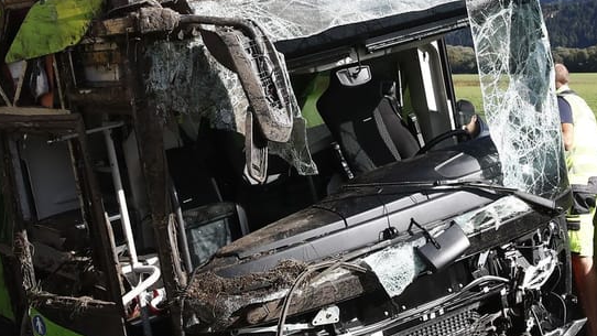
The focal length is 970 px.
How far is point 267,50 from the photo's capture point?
13.5 feet

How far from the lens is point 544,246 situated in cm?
549

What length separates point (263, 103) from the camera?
3.96 meters

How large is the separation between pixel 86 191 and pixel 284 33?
1.38 meters

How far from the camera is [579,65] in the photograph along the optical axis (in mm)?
73310

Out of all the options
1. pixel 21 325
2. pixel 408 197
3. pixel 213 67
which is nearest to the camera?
pixel 213 67

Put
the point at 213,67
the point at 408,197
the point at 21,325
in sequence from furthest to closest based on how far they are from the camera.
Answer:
the point at 21,325
the point at 408,197
the point at 213,67

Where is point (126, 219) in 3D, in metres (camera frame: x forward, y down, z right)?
(4.93, 0.27, -0.89)

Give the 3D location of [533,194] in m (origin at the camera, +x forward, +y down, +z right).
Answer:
(5.37, 0.14, 1.23)

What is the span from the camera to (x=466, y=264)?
5122 mm

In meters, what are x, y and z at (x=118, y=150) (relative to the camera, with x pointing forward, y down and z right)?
(5.08, -0.09, -0.96)

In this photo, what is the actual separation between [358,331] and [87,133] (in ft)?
5.48

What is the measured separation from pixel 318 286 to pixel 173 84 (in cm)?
115

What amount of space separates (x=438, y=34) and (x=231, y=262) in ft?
5.64

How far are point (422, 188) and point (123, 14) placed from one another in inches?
72.1

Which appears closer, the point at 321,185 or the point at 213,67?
the point at 213,67

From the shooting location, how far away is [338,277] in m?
4.57

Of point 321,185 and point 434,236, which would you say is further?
point 321,185

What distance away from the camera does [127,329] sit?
4.99m

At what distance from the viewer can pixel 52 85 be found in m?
5.11

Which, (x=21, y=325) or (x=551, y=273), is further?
(x=21, y=325)

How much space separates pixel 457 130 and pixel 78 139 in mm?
2358

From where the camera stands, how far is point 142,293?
4916mm
